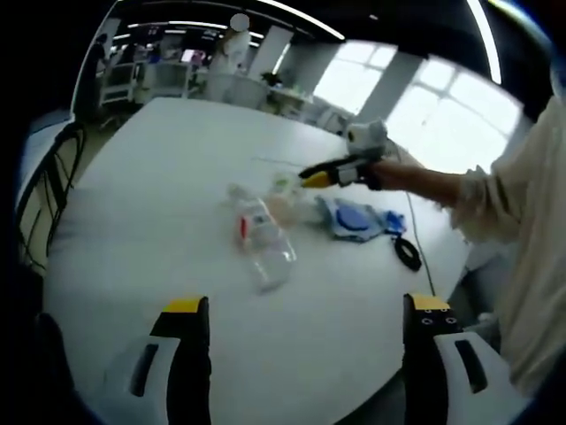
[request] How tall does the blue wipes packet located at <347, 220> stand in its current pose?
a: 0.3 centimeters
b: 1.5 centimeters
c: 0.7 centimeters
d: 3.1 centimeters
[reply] d
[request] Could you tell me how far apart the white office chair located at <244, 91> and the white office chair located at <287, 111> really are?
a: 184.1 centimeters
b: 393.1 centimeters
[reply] a
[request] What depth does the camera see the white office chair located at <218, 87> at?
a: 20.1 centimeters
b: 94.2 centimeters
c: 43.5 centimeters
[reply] b
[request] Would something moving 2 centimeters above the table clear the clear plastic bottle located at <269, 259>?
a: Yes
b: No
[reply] b
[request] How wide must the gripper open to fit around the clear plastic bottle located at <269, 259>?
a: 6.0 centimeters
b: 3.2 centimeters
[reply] a
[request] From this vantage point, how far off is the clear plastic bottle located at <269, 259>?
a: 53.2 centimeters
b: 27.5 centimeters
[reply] b
